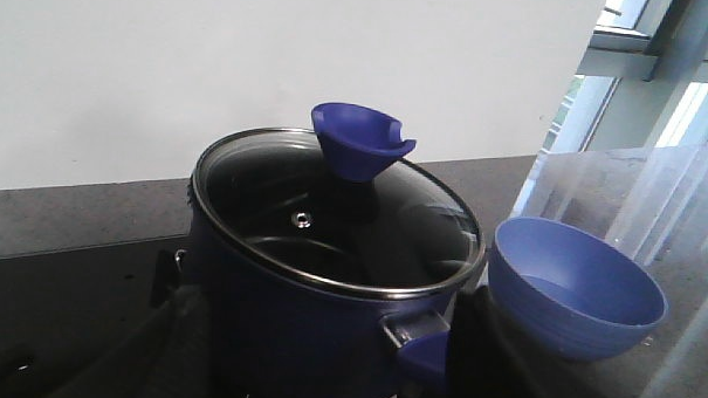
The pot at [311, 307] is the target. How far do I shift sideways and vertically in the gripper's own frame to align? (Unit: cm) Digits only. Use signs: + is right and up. (-0.8, -8.1)
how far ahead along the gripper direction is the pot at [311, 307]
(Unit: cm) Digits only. 12.6
